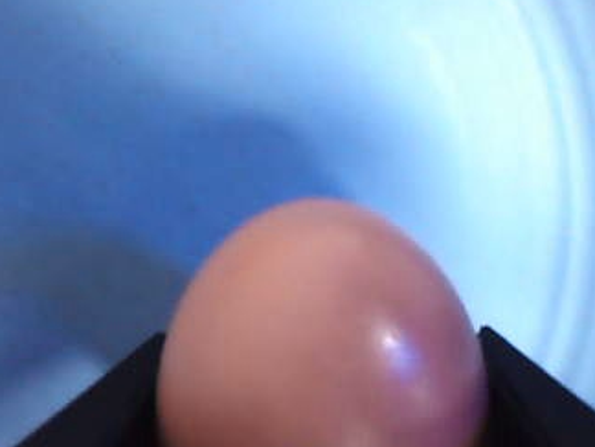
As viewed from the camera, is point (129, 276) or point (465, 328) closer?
point (465, 328)

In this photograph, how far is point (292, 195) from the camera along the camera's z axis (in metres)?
0.16

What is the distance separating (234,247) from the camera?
0.349 ft

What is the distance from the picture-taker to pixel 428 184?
0.551 ft

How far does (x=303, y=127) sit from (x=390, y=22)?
0.092ft

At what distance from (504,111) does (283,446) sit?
4.00 inches

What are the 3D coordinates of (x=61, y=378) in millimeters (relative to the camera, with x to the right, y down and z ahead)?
(-42, 27, 154)

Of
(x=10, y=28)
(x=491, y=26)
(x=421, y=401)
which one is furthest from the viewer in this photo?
(x=491, y=26)

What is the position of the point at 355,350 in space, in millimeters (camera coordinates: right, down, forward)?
(7, 14, 95)

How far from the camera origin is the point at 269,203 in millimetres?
160

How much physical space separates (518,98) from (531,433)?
0.09 meters

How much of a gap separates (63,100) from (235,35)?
0.03 metres

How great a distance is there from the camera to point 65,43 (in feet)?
0.49

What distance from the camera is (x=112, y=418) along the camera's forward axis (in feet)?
0.33

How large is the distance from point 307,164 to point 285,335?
0.07m

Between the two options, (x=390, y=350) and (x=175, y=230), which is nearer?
(x=390, y=350)

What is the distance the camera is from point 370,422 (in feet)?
0.31

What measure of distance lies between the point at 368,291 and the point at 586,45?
99 millimetres

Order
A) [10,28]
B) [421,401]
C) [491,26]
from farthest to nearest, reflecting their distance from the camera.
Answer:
1. [491,26]
2. [10,28]
3. [421,401]

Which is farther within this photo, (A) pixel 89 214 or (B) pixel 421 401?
(A) pixel 89 214

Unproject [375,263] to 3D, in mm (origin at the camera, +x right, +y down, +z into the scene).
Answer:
(10, 5, 104)

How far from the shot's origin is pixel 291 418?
93 mm

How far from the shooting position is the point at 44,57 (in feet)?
0.49
